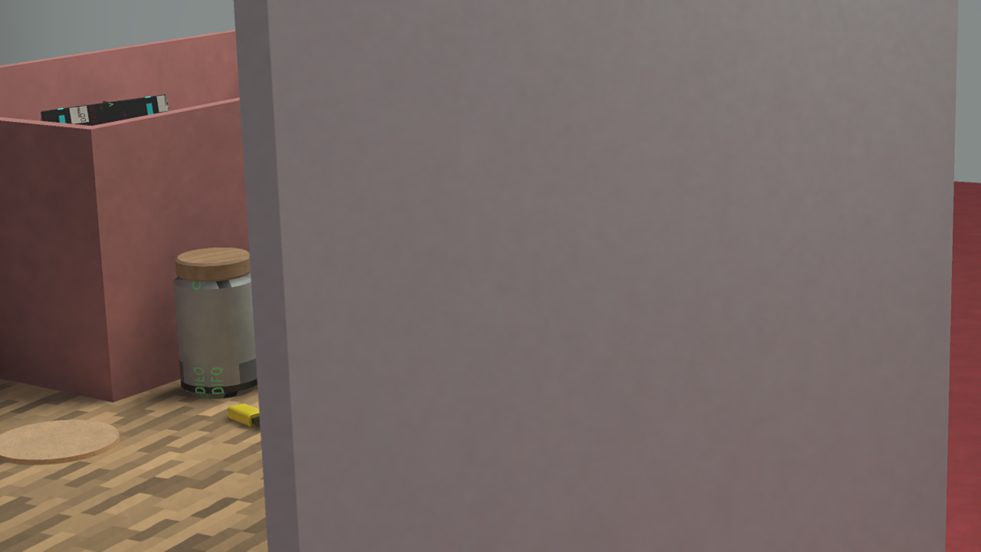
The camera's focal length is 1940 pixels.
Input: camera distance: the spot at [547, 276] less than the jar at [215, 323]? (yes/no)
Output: Yes
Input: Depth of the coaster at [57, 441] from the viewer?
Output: 1.44 m from the camera.
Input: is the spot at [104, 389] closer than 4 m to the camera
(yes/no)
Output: Yes
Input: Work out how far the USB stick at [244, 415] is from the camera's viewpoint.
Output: Roughly 1.47 m.
